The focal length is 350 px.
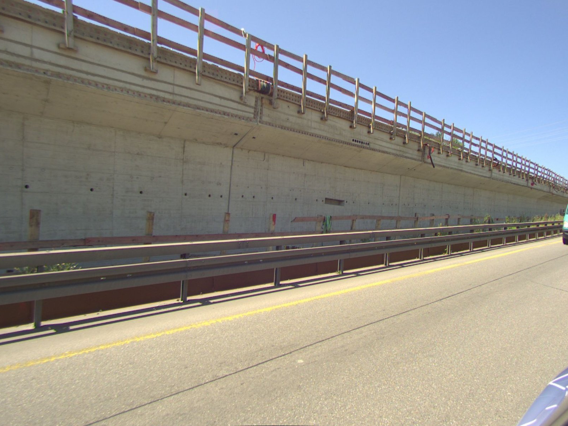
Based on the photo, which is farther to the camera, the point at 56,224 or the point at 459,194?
the point at 459,194

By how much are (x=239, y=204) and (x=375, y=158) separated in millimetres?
6680

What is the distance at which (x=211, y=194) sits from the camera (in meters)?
10.0

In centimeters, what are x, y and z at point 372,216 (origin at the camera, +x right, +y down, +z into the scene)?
(323, 13, 1289)

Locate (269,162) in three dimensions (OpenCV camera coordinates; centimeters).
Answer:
(-48, -159, 1148)

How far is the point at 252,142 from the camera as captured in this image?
1065cm

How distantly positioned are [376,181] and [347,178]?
6.91 feet

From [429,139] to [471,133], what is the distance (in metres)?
5.45

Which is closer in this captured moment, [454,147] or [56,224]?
[56,224]

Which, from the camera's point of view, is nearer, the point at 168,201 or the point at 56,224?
the point at 56,224

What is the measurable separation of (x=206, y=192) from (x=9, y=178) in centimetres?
449

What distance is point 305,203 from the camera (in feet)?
41.8

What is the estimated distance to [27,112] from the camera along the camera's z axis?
704cm

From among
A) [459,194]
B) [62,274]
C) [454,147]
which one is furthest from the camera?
[459,194]

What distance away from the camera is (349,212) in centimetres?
1453

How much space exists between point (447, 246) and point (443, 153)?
6.46 meters

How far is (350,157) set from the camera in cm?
1375

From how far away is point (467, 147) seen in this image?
1983 cm

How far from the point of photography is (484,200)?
25367mm

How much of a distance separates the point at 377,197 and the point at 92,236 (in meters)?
12.2

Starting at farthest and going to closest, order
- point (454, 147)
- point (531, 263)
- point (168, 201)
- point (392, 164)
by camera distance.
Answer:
point (454, 147) → point (392, 164) → point (531, 263) → point (168, 201)

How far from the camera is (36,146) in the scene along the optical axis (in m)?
7.21

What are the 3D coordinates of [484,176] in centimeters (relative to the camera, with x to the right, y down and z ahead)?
(1277, -220, 2267)
